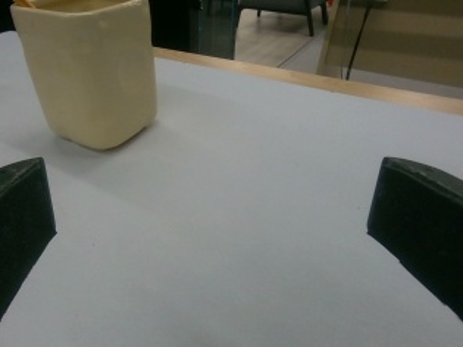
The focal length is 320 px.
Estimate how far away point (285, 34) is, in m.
3.072
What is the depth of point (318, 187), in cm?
23.4
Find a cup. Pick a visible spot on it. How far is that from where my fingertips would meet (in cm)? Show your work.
Where the fingertips would meet: at (212, 194), depth ≈ 11.2 cm
Cup: at (90, 69), depth ≈ 22.7 cm
Ahead = object depth - fingertip depth = 22.7 - 11.2 = 11.5 cm
Right of the fingertips ≈ -7.8 cm
Down from the fingertips ≈ -8.2 cm
Distance = √(ahead² + right² + down²) = √(11.5² + (-7.8)² + (-8.2)²) = 16.1 cm
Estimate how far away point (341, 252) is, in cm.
18.7
